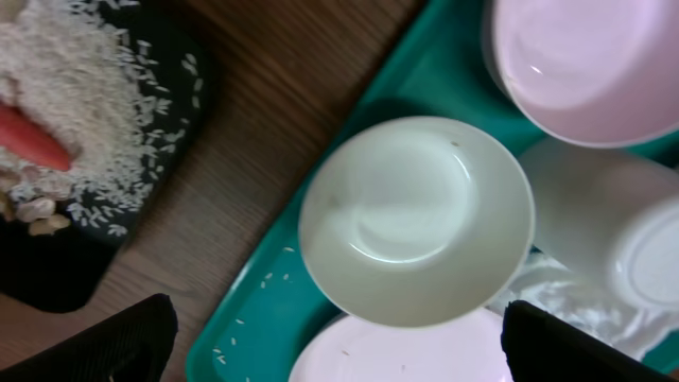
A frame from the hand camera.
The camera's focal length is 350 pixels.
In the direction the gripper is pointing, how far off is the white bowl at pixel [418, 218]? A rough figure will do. 12 centimetres
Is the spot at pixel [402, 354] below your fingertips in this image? Yes
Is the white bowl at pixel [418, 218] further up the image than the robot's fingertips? Yes
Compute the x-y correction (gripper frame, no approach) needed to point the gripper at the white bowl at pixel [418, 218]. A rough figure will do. Right by 5 centimetres, then down by 4 centimetres
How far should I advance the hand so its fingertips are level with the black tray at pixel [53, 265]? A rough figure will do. 11 centimetres
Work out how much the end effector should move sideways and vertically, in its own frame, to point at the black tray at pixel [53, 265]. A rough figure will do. Left by 19 centimetres, then down by 7 centimetres
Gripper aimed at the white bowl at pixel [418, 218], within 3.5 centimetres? No
